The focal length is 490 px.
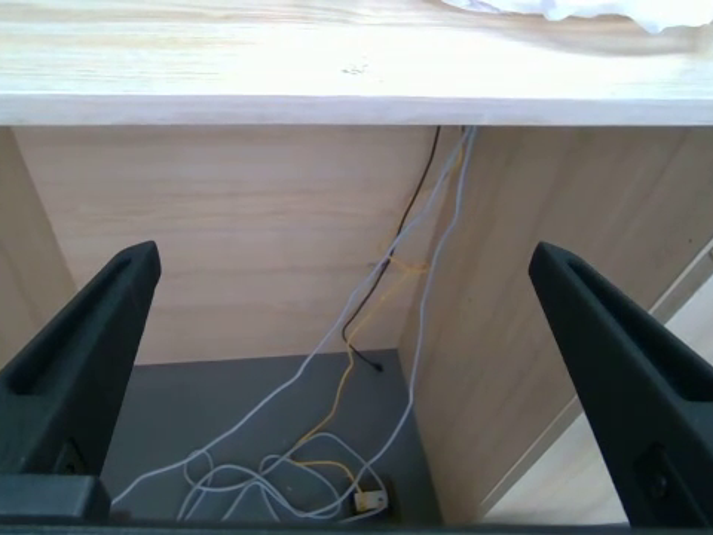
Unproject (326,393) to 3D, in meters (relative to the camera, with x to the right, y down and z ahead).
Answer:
(-0.077, 0.308, 1.176)

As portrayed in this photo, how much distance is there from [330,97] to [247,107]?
4.6 cm

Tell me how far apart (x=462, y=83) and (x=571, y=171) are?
38.7cm

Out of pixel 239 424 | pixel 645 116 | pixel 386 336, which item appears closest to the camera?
pixel 645 116

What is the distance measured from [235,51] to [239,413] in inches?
38.09

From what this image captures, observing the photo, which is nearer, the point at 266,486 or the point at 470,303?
the point at 470,303

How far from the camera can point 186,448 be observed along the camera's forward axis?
3.428 feet

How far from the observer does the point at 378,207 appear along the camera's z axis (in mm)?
952

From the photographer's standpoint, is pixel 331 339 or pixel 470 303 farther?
pixel 331 339

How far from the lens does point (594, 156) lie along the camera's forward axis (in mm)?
586

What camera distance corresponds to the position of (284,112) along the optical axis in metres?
0.273

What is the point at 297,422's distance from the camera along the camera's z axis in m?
1.119

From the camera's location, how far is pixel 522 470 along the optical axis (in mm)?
750

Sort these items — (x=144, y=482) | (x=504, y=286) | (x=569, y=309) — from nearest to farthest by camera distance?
1. (x=569, y=309)
2. (x=504, y=286)
3. (x=144, y=482)

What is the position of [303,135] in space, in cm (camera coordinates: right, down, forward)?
(-9.1, -22.1, 82.6)

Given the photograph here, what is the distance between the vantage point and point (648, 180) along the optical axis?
516 mm

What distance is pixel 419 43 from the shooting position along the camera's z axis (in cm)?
32.0

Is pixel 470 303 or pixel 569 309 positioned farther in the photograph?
pixel 470 303

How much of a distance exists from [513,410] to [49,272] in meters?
0.822

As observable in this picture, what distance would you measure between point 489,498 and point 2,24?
2.957 ft

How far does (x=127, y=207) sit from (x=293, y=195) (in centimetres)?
30.2

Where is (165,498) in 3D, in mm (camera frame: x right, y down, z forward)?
(-400, 484, 974)

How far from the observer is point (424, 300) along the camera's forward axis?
1074 mm
